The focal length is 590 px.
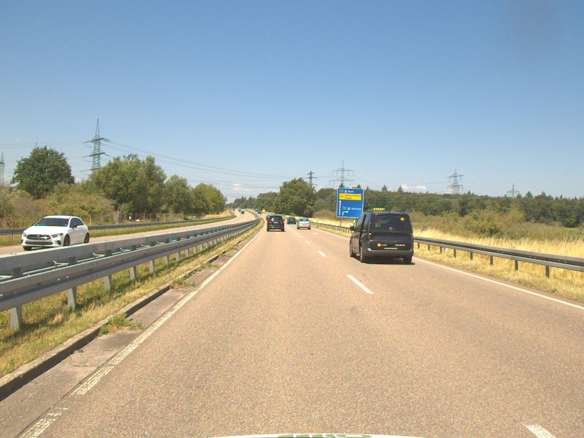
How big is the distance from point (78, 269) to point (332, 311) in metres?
3.97

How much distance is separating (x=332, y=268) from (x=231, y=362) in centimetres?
1159

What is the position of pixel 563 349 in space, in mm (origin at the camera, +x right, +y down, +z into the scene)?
(3246, 1486, 7056)

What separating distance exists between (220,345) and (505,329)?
405 cm

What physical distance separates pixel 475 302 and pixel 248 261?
409 inches

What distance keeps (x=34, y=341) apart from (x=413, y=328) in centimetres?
486

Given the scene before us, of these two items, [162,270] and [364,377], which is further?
[162,270]

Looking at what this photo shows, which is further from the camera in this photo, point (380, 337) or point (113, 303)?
point (113, 303)

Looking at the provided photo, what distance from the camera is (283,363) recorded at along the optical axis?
6270 millimetres

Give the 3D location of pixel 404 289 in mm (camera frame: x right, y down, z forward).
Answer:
(2424, 1448, 12686)

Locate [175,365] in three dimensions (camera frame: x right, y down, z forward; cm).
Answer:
(-121, 144, 610)

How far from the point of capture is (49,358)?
5.96 metres

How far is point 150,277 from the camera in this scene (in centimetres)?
1329

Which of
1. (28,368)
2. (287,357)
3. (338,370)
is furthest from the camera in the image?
(287,357)

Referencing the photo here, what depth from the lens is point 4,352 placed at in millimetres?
6077

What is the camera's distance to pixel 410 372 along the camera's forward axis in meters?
5.96

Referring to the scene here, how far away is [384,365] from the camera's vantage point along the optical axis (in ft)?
20.3

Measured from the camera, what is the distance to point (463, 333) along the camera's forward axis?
25.9ft

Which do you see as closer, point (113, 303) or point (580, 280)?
point (113, 303)

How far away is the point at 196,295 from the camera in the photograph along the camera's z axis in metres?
11.3

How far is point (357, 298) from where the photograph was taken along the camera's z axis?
36.5 feet

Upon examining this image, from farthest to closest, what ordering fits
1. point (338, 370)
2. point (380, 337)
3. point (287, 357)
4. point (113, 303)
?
point (113, 303)
point (380, 337)
point (287, 357)
point (338, 370)

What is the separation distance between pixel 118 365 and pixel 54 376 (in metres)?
0.63
